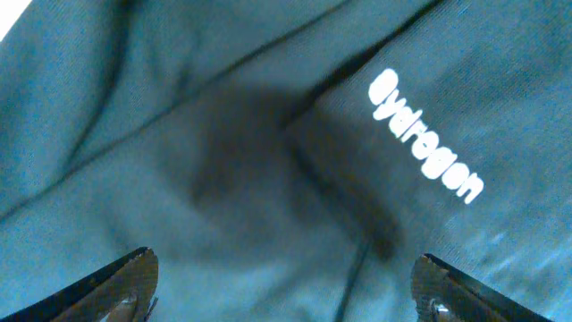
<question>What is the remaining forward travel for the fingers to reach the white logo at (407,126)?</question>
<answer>Projected onto the approach axis, the distance from the fingertips to the white logo at (407,126) comes to 4.1 centimetres.</answer>
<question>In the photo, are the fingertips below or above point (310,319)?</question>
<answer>In the photo, the fingertips are above point (310,319).</answer>
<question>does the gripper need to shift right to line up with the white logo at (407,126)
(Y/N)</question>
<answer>Y</answer>
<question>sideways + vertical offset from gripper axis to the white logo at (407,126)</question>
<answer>In the gripper's frame, pointing the fingers straight at the white logo at (407,126) calls for a shift of 5.0 centimetres to the right and 3.3 centimetres up.</answer>
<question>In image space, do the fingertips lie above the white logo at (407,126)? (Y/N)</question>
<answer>N.</answer>
